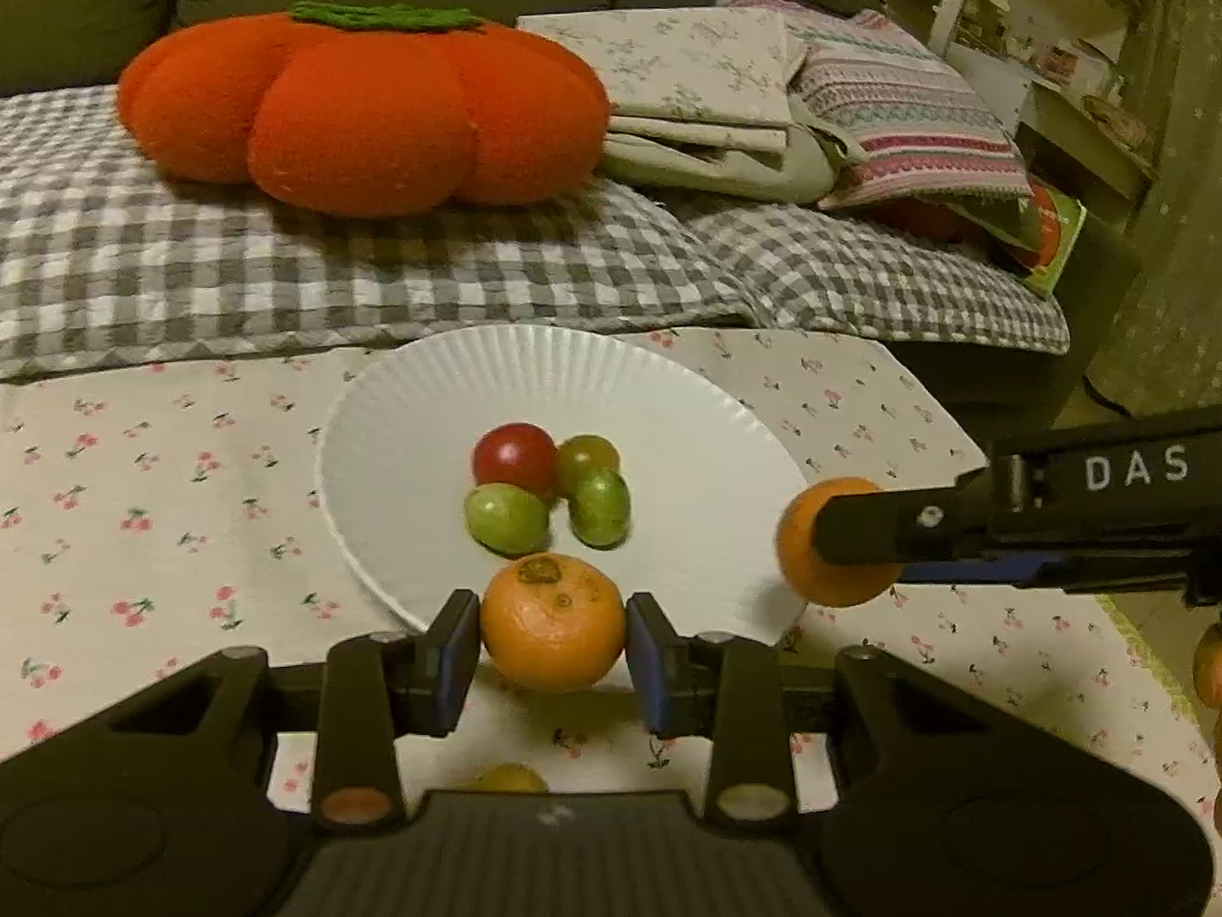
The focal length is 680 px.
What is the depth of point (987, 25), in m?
1.172
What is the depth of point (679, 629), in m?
0.242
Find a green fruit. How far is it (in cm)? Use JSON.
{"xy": [505, 516], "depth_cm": 26.4}
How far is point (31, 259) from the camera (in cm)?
28.8
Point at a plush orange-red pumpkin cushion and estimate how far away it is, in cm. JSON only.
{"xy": [343, 122], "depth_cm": 31.8}
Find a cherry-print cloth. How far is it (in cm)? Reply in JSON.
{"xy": [42, 548], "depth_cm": 22.5}
